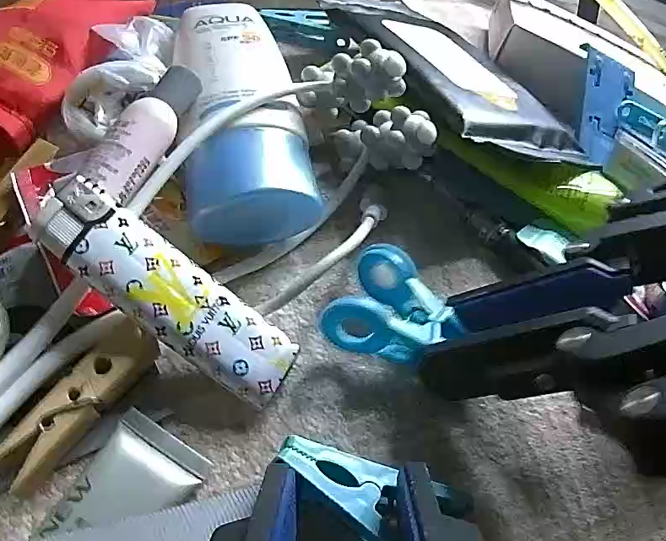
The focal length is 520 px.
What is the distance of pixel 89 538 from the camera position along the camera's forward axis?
102mm

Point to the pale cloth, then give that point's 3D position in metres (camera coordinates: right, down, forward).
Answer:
(568, 532), at (0.071, 0.076, 0.130)

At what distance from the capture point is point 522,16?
24.1 centimetres

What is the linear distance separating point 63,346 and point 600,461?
0.168 meters

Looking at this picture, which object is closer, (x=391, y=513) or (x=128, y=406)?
(x=391, y=513)

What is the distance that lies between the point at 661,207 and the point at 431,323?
0.080m

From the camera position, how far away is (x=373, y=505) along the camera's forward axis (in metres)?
0.110

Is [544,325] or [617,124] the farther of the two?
[617,124]

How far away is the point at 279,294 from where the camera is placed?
15.3 centimetres

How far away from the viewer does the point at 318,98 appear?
7.40 inches

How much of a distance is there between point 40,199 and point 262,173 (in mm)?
74

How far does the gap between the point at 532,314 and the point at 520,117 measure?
94mm

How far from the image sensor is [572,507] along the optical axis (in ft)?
0.441

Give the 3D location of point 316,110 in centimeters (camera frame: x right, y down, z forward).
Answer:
(-0.7, -6.2, 19.3)

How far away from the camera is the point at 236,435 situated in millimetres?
135

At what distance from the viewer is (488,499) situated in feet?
0.438

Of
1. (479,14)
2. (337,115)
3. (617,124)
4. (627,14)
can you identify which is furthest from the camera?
(479,14)

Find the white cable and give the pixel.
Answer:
[335, 256]

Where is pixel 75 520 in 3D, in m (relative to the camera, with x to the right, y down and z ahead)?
(-0.064, 0.059, 0.105)
